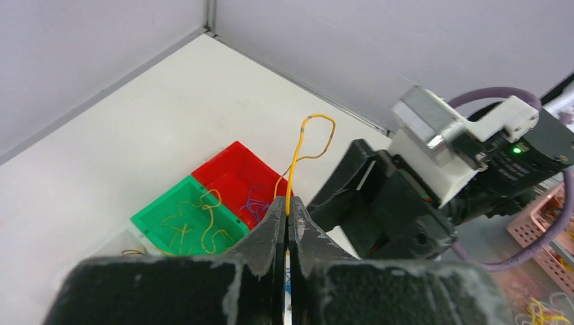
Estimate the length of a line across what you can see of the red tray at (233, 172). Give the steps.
Real span ≈ 13.9 cm
Edges: (215, 156), (264, 201)
Span in pixels = √((264 − 215)² + (201 − 156)²) = 67 px
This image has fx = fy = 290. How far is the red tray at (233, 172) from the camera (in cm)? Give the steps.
Depth = focal length × real span / span in pixels = 290 × 13.9 / 67 = 60.2 cm
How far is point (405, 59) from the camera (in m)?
0.749
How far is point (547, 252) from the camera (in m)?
0.693
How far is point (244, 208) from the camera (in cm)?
59.3
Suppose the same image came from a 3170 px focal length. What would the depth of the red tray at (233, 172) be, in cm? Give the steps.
Depth = focal length × real span / span in pixels = 3170 × 13.9 / 67 = 657.7 cm
